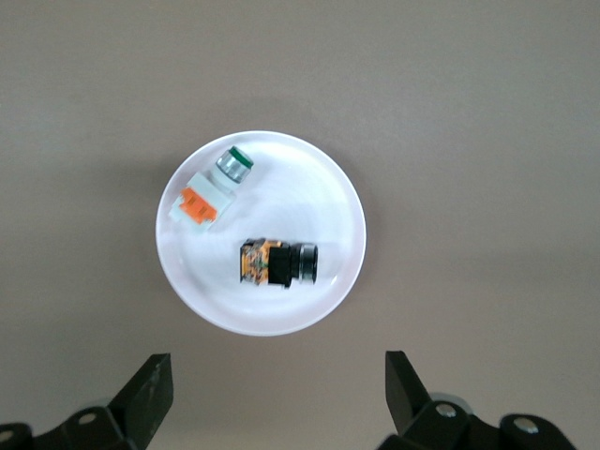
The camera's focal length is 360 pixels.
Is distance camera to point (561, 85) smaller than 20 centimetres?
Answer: no
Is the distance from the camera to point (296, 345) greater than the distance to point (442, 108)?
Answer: yes
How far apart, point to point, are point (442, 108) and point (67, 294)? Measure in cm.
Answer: 38.9
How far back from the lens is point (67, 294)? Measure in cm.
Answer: 35.0
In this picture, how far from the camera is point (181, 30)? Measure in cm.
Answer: 29.8
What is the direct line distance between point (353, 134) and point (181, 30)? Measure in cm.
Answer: 16.8
